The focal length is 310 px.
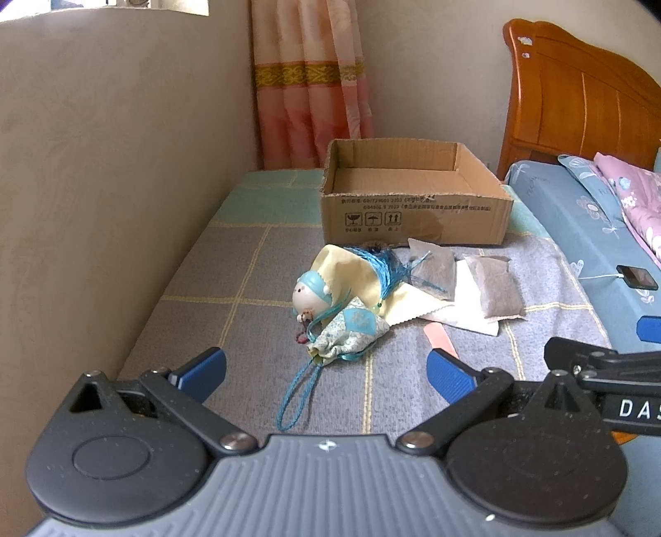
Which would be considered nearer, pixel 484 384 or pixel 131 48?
pixel 484 384

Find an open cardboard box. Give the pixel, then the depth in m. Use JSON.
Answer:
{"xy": [413, 215], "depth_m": 0.362}

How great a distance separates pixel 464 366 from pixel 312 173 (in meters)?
0.54

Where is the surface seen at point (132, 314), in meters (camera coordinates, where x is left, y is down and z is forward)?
(0.227, 0.043, 0.304)

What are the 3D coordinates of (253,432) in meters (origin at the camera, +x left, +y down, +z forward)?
(0.061, 0.126, 0.224)

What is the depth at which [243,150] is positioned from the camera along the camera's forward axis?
690 millimetres

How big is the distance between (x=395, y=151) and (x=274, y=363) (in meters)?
0.45

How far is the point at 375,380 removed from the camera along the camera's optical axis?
10.16 inches

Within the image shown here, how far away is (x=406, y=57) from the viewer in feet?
3.06

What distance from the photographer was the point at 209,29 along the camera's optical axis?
15.93 inches

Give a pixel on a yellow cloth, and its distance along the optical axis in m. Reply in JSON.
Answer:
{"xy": [397, 302], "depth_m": 0.311}

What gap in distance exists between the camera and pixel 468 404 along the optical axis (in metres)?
0.07

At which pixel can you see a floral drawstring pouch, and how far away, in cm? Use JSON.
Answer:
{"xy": [351, 335], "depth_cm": 27.0}

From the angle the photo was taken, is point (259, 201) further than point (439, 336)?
Yes

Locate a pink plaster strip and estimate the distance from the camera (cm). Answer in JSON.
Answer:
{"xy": [440, 337], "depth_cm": 28.5}

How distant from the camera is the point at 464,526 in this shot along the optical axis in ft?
0.11

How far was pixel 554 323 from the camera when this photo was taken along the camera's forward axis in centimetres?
27.8

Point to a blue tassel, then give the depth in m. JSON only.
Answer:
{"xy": [384, 269], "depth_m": 0.320}

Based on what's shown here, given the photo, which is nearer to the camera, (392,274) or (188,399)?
(188,399)

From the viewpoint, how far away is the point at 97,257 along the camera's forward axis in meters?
0.25

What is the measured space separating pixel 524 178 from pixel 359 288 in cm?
97.9

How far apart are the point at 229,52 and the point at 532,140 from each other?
109.0 cm
